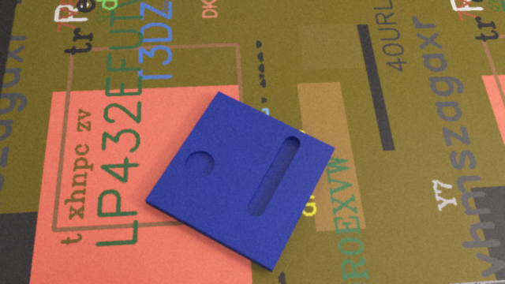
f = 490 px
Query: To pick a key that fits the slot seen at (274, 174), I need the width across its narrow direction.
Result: Approx. 1.3 centimetres
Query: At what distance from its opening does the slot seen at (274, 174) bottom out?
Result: Approx. 0.6 centimetres
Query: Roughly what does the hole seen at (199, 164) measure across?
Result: Approx. 2.2 centimetres
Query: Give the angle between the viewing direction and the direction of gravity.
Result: Approx. 26 degrees
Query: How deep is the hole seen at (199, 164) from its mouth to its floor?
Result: Approx. 0.4 centimetres
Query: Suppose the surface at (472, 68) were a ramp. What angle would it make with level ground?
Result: Approx. 0 degrees
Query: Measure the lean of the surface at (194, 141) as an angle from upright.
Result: Approx. 90 degrees
